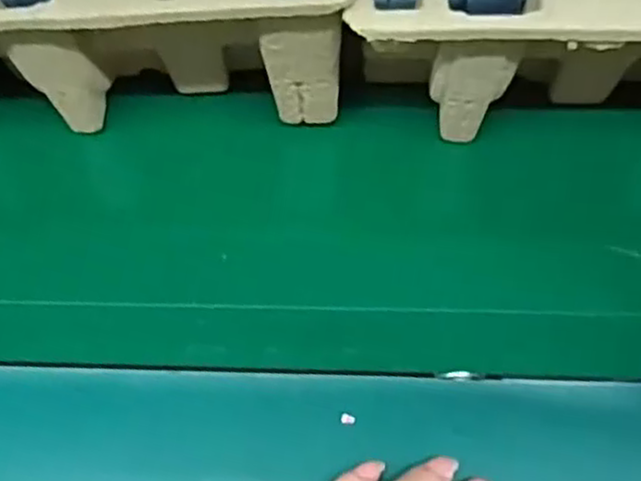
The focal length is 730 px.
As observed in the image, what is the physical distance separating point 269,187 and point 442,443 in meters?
0.201

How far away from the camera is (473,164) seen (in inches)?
18.13

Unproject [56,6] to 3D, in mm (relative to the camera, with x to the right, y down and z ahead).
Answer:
(-122, -108, 330)

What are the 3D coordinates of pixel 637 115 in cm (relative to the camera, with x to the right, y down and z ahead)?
(17.9, -7.1, 43.2)

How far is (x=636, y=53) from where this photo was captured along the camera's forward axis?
0.396 m

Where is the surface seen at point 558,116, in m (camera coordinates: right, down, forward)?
(0.138, -0.073, 0.442)

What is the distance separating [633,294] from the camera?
44.5 centimetres

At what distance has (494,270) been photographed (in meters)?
0.478

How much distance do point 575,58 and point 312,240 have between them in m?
0.192

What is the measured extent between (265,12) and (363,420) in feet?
0.638

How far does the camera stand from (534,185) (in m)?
0.456

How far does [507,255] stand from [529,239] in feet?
0.056

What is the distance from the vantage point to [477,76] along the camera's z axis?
362mm

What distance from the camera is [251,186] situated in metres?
0.471

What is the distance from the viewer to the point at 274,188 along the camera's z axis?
474mm

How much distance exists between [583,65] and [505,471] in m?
0.217

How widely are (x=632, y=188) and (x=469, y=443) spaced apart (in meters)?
0.191

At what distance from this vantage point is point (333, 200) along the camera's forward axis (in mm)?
478
